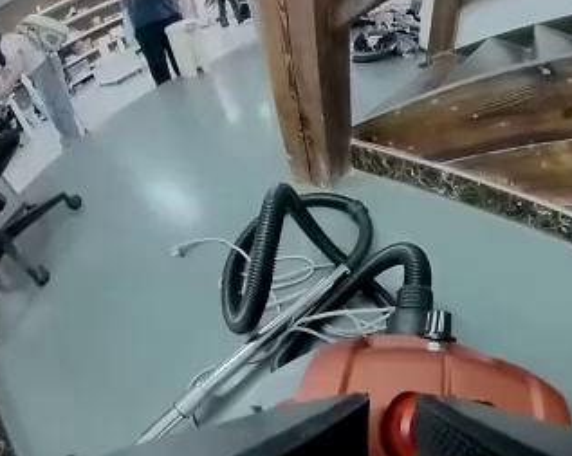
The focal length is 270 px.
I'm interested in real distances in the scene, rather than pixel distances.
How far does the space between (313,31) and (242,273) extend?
0.579m

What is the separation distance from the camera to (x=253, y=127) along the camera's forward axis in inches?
50.25

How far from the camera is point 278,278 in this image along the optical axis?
700 millimetres

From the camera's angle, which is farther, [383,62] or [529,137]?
[383,62]

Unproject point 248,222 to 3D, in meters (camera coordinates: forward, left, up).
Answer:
(0.849, 0.112, 0.016)

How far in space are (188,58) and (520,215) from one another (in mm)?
2445

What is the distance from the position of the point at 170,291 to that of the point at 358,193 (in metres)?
0.610

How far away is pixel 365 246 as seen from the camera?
2.056 ft

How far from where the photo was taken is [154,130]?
5.109 feet

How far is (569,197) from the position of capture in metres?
0.458

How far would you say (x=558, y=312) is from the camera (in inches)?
15.90

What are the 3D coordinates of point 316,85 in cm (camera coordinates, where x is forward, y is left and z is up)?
(64.4, -5.6, 34.6)

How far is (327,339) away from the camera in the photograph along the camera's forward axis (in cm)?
52.8

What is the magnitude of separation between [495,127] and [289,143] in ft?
1.880

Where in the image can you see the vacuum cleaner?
[489, 386]

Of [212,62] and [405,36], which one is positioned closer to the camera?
[405,36]

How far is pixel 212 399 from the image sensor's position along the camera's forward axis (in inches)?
20.82

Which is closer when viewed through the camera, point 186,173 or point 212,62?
point 186,173
